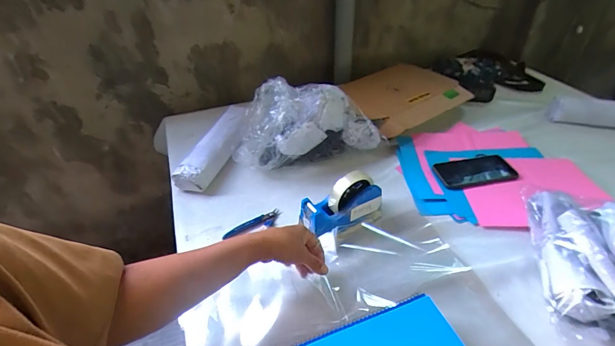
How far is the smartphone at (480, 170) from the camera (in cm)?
75.5
